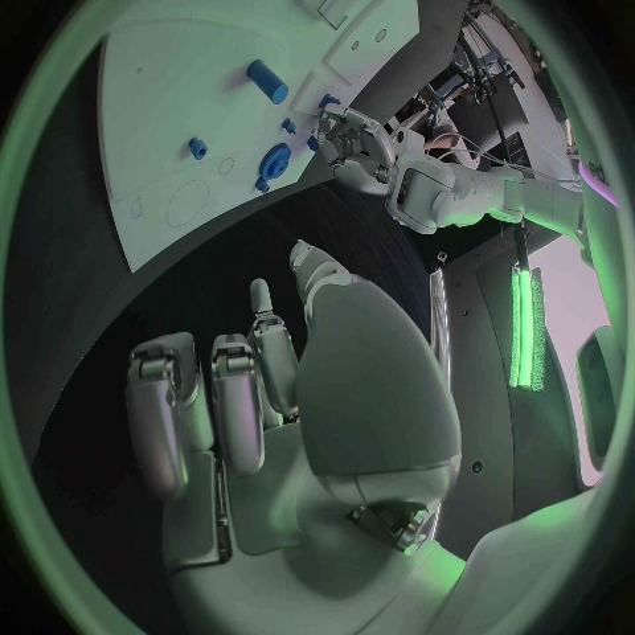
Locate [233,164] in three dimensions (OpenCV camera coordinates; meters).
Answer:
(-0.107, -0.166, 0.193)

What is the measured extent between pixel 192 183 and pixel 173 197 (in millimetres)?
26

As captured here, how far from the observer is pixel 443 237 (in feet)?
7.368

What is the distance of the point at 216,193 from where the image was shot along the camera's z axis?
212 millimetres

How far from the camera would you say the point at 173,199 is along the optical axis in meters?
0.149

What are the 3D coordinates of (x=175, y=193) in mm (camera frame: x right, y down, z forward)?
(-153, -111, 145)

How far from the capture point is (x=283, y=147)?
9.24 inches

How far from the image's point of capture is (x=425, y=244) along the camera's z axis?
237.8cm

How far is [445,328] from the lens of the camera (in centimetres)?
171.5

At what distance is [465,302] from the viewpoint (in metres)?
1.683

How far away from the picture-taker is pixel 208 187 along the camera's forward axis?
18.8 centimetres

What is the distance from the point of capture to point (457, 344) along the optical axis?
1.479 m

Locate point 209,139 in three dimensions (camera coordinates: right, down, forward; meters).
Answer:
(-0.106, -0.147, 0.130)
